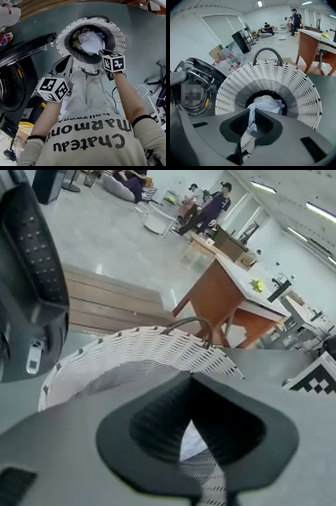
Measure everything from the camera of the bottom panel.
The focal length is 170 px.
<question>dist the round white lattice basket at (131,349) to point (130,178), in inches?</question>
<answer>About 190.2 in.</answer>
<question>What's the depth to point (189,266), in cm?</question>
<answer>Estimated at 261.9 cm.</answer>
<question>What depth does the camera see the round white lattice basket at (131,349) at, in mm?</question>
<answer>Estimated at 366 mm.</answer>
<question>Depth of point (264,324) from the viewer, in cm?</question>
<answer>122.2 cm from the camera.</answer>
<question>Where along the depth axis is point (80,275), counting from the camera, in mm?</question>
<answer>Estimated at 1104 mm.</answer>
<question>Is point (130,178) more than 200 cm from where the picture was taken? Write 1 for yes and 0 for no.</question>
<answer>1</answer>
